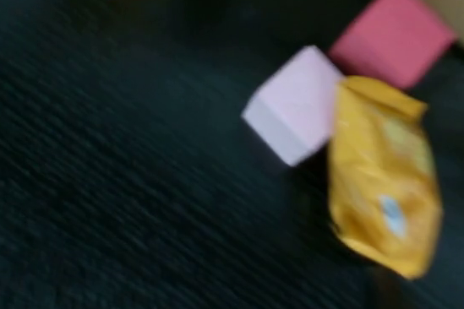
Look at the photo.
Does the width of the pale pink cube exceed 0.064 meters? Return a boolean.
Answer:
False
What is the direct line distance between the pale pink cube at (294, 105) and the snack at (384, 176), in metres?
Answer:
Straight-line distance, the pale pink cube to the snack: 0.050 meters.
